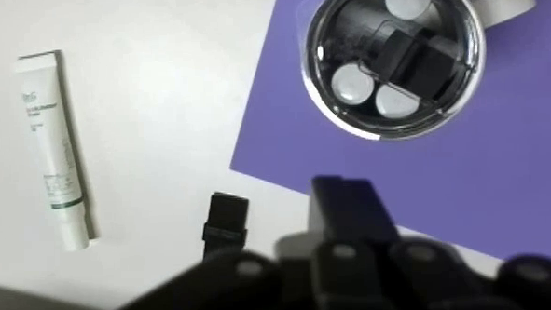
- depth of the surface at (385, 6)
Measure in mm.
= 333
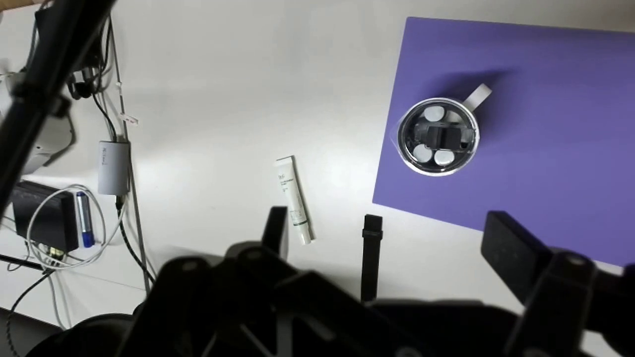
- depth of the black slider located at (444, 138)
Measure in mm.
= 394
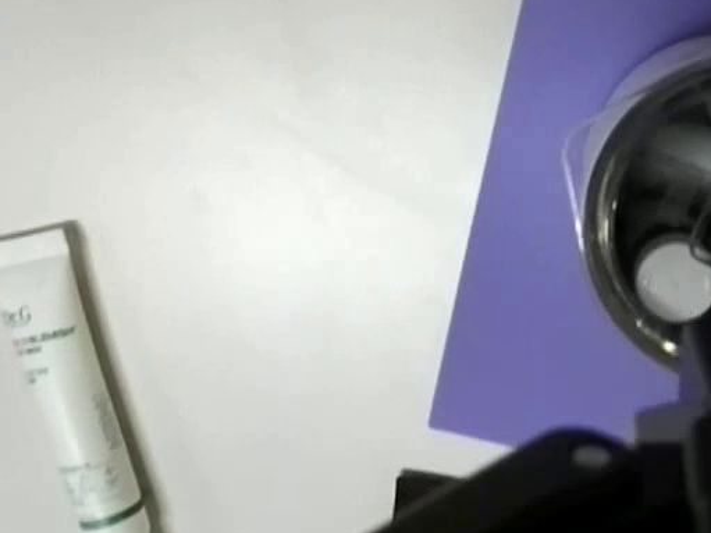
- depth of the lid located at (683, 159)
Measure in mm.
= 237
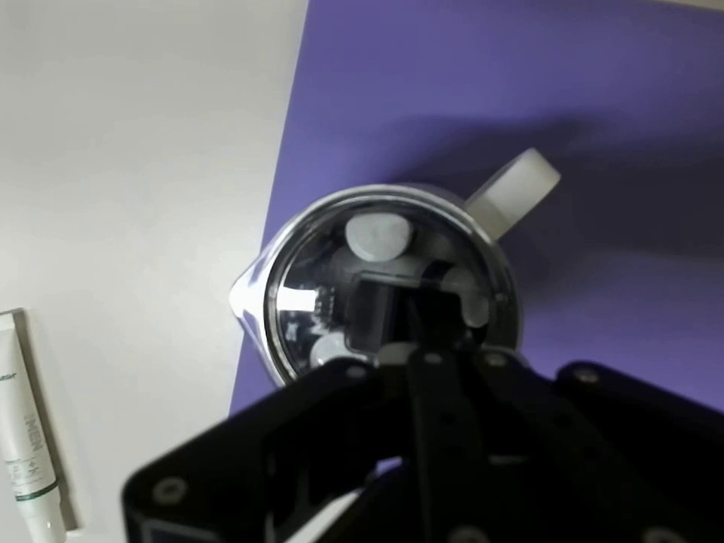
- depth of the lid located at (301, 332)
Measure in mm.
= 188
